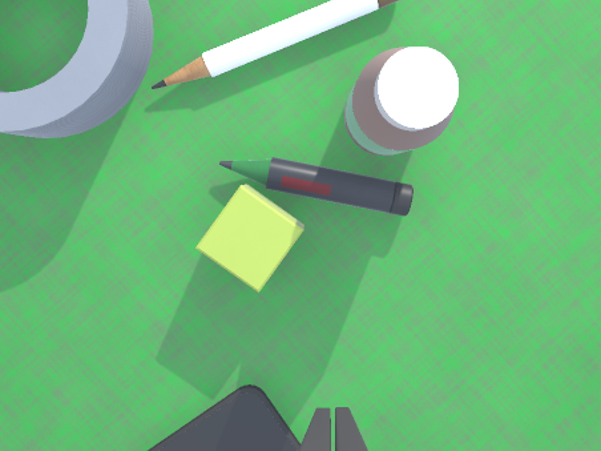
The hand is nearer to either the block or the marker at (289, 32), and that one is the block.
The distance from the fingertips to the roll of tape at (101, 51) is 212 millimeters.
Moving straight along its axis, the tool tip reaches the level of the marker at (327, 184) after 191 millimeters.
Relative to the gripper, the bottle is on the right.
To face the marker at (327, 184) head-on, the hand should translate 2 millimeters to the left and 17 millimeters up.
